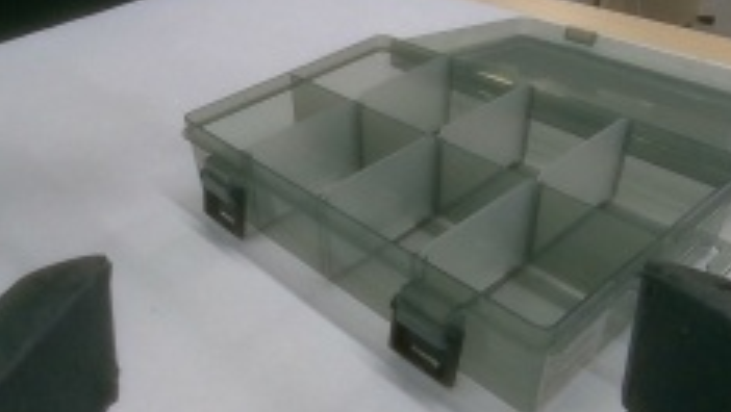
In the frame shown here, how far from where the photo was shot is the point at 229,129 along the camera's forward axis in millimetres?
328

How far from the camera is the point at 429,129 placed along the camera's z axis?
36.2cm

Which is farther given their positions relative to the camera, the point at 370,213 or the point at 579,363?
the point at 370,213

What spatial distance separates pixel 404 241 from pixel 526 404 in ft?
0.321

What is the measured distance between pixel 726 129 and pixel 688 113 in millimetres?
22

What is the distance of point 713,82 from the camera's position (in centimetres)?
40.1

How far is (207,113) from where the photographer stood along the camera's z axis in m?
0.316

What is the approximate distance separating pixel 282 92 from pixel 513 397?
7.69 inches

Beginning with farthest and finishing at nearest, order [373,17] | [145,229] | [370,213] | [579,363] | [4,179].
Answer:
[373,17], [4,179], [145,229], [370,213], [579,363]

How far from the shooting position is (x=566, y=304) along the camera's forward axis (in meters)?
0.261

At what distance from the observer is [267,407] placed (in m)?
0.223

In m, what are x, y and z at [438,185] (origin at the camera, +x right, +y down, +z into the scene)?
(0.031, -0.008, 0.298)

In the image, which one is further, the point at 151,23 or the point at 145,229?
the point at 151,23

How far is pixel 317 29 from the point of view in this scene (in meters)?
0.508

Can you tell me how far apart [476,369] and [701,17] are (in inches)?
95.00

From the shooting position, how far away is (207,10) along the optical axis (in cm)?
54.8

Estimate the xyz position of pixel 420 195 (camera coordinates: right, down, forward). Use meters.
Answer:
(0.023, -0.004, 0.293)

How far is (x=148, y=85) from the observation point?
17.12 inches

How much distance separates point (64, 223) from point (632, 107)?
11.92 inches

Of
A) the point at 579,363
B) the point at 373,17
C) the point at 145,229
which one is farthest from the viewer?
the point at 373,17

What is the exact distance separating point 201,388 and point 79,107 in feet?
0.825

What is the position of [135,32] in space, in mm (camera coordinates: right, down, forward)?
(-176, -132, 514)

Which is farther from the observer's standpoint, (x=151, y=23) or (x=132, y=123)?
(x=151, y=23)
